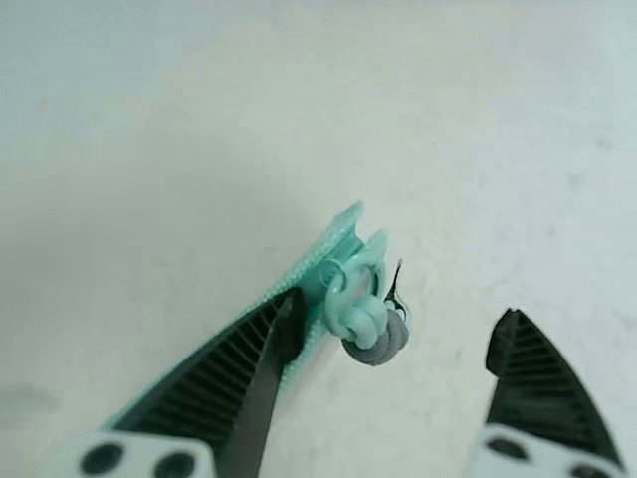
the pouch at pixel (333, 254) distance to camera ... 15.0 cm
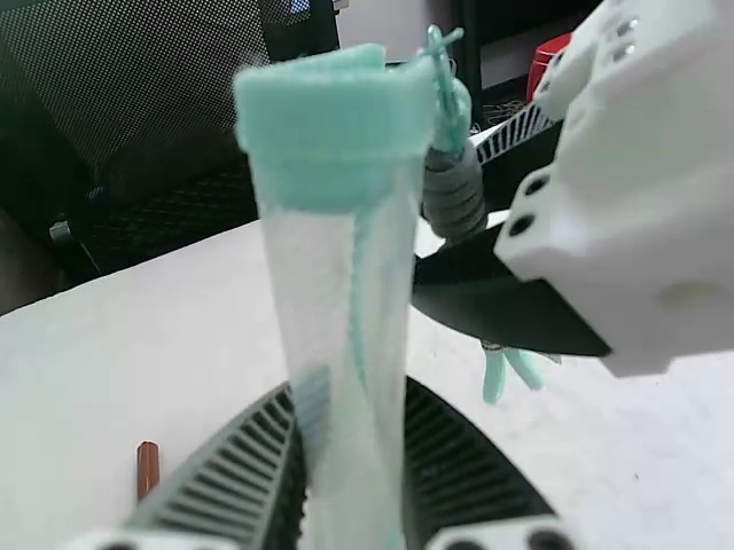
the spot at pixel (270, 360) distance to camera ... 30.3 cm
